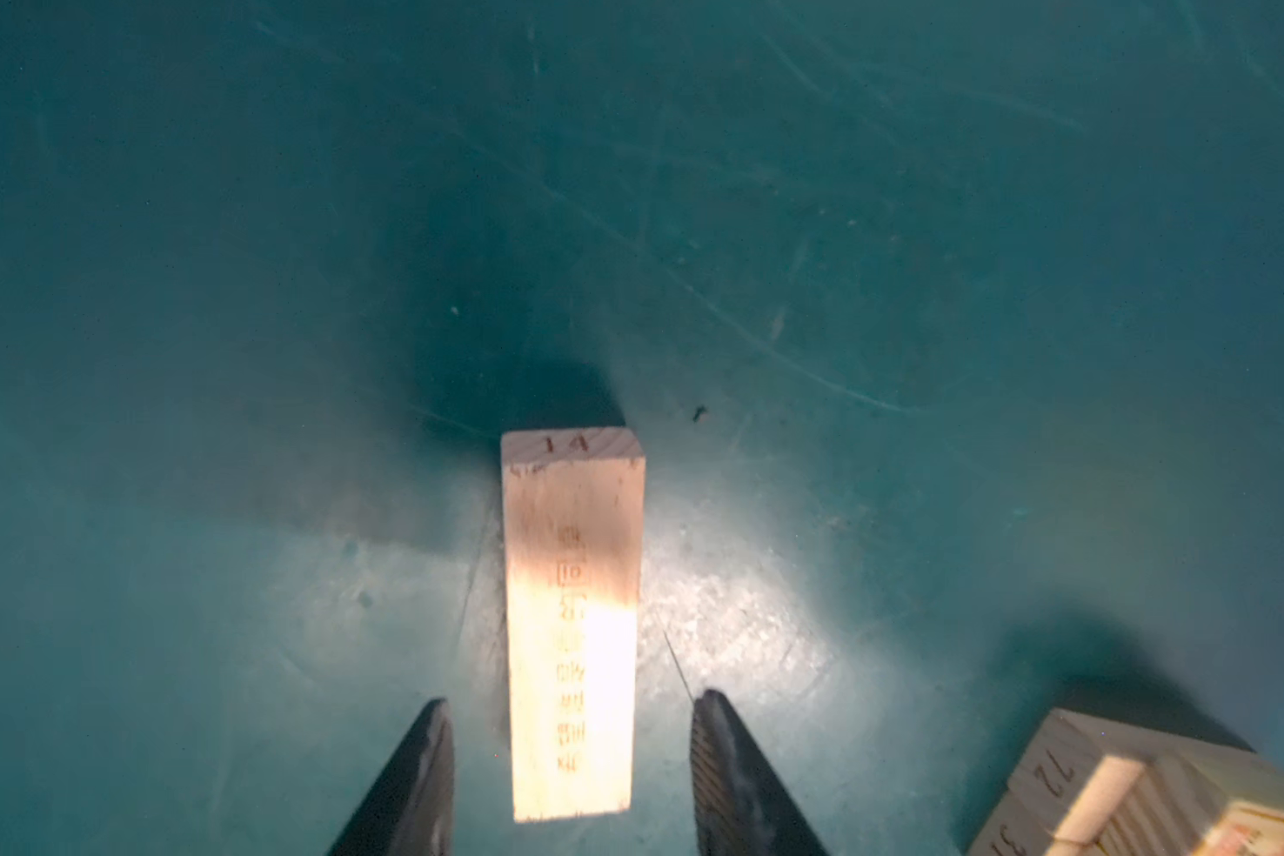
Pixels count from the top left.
Edge to edge, the plank near x=573, y=473 spans 2.4 cm.
In this image, the depth of the plank near x=573, y=473 is roughly 10.1 cm.
The span of the plank near x=573, y=473 along its longest direction is 7.7 cm.
